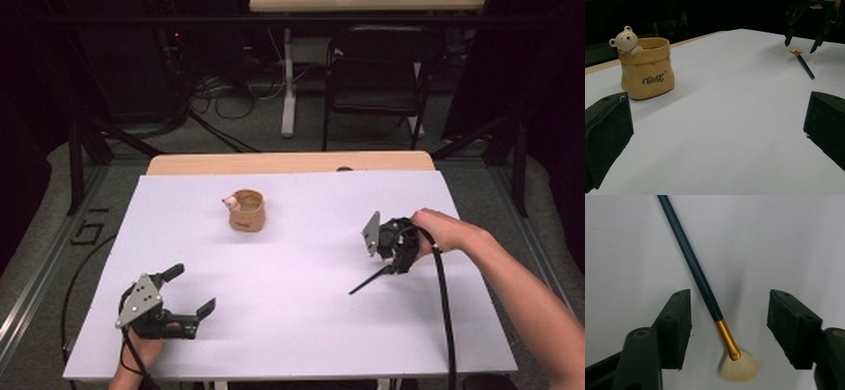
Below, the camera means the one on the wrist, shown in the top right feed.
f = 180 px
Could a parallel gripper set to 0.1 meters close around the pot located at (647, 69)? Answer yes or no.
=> yes
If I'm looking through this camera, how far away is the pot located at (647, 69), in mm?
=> 252 millimeters
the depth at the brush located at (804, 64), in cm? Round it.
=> 37 centimeters
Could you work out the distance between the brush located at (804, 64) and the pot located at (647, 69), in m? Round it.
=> 0.31 meters
